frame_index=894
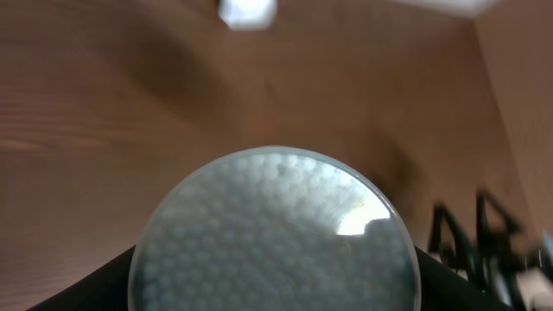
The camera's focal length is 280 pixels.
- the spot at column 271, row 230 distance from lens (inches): 3
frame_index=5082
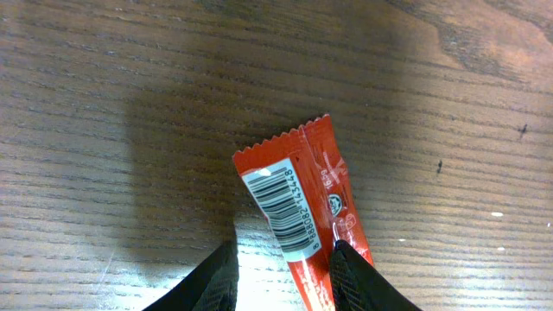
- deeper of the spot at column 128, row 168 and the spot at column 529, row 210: spot at column 529, row 210
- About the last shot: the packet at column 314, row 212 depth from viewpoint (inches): 3
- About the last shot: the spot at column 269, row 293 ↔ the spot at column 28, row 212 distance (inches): 3
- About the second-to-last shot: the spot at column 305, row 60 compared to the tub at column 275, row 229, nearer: tub at column 275, row 229
